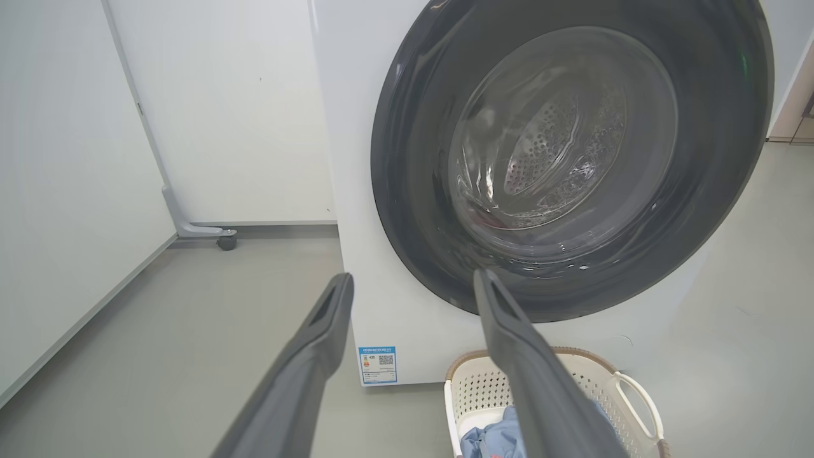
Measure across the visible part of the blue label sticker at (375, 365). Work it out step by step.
Physical size ~ 6.3 cm
Edges: (360, 366), (395, 364)
Size in pixels = sqrt((395 - 360)**2 + (366 - 364)**2) = 35 px
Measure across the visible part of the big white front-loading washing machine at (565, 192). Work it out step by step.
Physical size ~ 51.0 cm
Edges: (334, 192), (739, 192)
Size in pixels = 739 - 334 = 405 px
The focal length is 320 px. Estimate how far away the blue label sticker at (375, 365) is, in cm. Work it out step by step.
Distance = focal length * physical size / size in pixels = 320 * 6.3 / 35 = 57.6 cm
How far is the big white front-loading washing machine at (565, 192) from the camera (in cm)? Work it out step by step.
Distance = focal length * physical size / size in pixels = 320 * 51.0 / 405 = 40.3 cm
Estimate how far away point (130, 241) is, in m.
0.80
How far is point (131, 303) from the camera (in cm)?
79.2
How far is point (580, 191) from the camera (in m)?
0.47
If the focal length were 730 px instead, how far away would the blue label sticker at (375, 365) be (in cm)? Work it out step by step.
Distance = focal length * physical size / size in pixels = 730 * 6.3 / 35 = 131.4 cm
